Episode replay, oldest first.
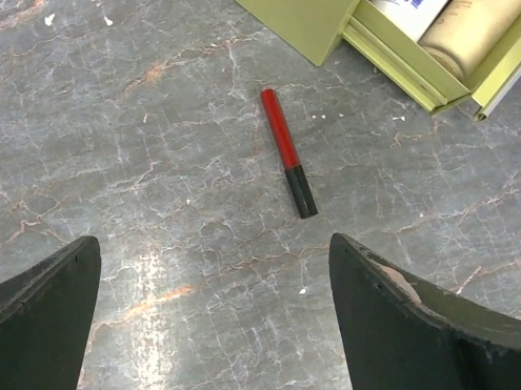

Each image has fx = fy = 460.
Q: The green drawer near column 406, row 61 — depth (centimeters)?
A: Looks like 31.6 cm.
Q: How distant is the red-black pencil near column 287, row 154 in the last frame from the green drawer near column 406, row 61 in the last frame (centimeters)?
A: Estimated: 10.1 cm.
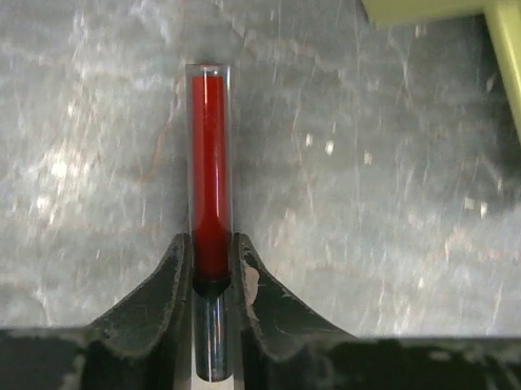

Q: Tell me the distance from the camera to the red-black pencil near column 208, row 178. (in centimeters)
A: Estimated at 13.4 cm.
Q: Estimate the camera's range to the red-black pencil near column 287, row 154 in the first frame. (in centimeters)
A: Around 33.6 cm.
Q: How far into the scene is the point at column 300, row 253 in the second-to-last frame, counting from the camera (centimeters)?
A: 34.0 cm or so.
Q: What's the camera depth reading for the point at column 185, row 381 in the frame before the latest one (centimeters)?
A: Maybe 32.2 cm.
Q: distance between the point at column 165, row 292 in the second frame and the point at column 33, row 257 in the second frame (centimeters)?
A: Close to 7.8 cm.
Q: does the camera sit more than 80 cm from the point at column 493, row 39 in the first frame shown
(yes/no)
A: no
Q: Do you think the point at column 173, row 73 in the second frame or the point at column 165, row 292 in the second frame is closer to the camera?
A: It looks like the point at column 165, row 292 in the second frame is nearer.
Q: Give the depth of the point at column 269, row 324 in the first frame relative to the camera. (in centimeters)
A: That's 33.2 cm.
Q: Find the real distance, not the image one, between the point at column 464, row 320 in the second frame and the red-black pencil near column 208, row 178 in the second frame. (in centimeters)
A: Around 11.5 cm.
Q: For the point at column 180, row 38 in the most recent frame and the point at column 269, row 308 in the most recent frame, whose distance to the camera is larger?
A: The point at column 180, row 38 in the most recent frame is the more distant one.
